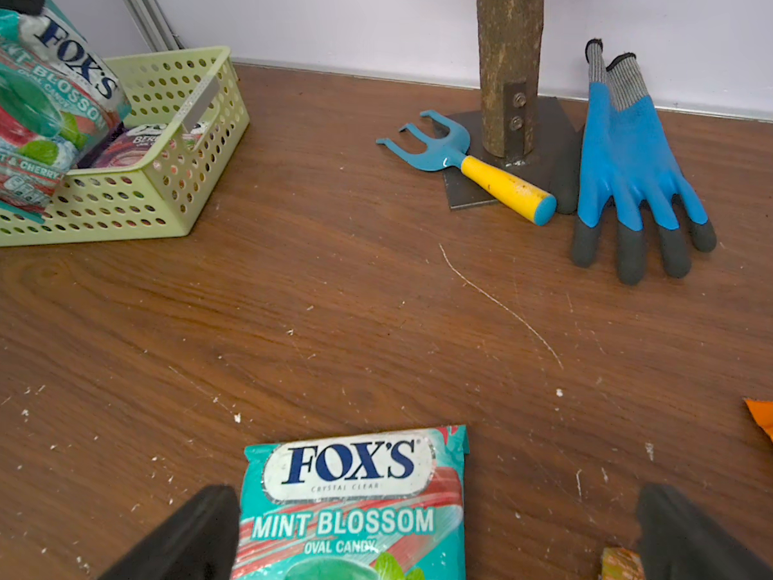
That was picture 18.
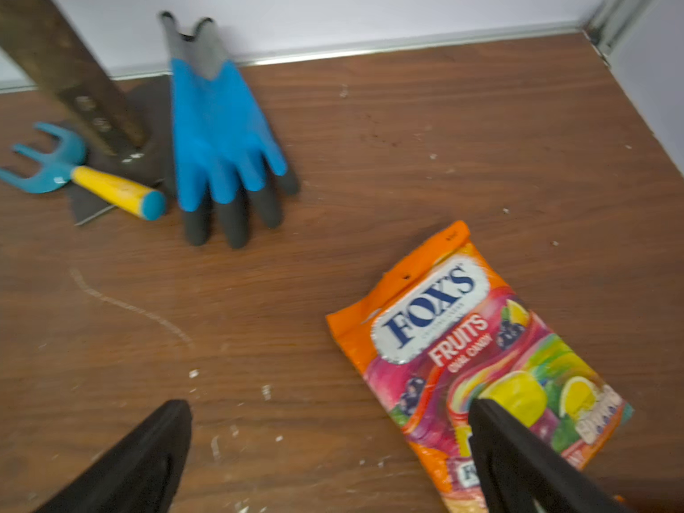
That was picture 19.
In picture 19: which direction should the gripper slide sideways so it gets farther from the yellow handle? right
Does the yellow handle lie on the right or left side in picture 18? right
